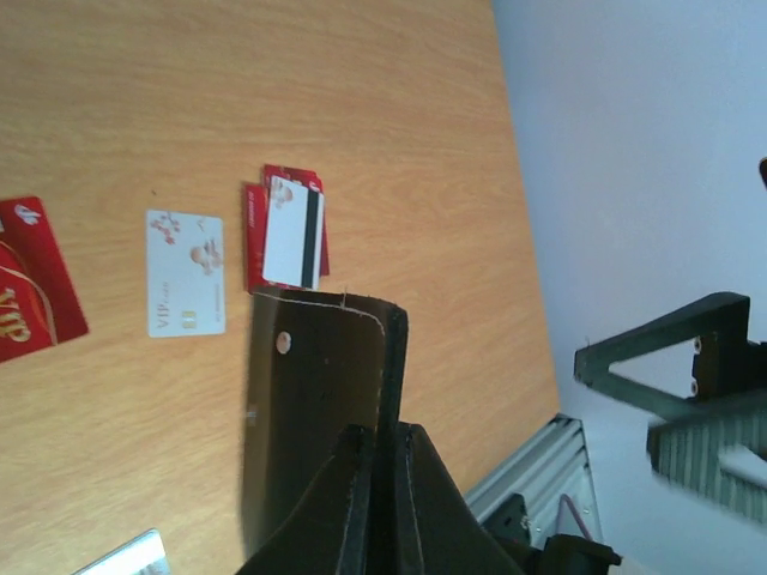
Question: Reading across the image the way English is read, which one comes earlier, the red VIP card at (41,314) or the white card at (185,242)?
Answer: the red VIP card

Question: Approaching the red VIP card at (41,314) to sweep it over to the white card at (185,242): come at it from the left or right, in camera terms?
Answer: left

